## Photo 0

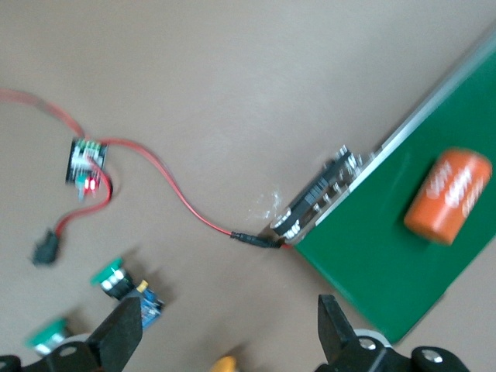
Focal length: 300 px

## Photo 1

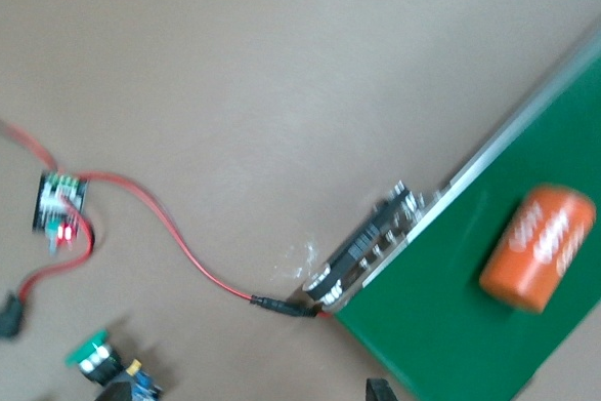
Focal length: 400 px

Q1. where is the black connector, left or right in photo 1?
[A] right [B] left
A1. [B]

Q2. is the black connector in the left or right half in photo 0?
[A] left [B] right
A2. [A]

